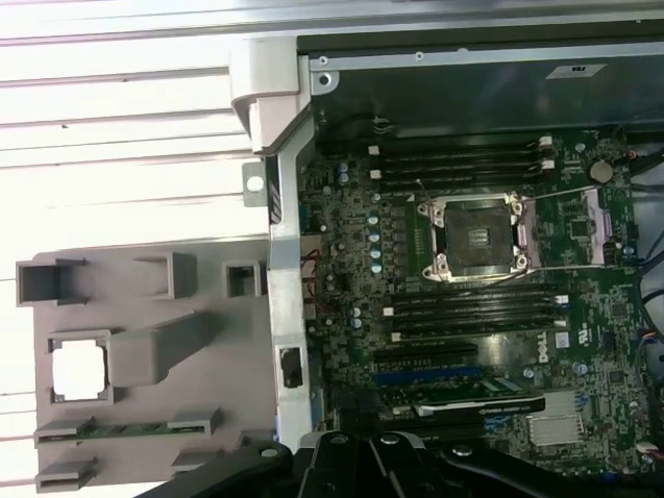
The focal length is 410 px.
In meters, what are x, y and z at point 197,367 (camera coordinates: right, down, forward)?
(-0.119, 0.104, 0.361)

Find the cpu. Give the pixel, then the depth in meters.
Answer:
(78, 371), 0.344 meters

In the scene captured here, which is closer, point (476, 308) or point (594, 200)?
point (594, 200)

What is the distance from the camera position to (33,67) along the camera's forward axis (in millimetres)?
378

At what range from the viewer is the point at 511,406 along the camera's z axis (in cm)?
28.5

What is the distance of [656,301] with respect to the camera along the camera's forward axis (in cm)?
37.6

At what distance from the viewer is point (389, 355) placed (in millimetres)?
351

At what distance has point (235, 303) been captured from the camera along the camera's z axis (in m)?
0.365

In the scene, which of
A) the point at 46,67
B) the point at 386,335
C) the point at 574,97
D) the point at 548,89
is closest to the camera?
the point at 548,89

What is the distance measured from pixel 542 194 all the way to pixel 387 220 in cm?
14.1

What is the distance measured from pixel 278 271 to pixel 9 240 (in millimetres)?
313

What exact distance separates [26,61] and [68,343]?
0.855 feet

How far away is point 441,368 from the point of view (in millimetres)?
354

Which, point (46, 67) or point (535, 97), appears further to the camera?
point (46, 67)

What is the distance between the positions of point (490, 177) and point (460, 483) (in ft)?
1.001

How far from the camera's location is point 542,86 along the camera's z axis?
27.0 cm

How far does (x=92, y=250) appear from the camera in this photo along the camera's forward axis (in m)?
0.366

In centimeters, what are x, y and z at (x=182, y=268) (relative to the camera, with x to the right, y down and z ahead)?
(-12.6, 1.6, 34.7)
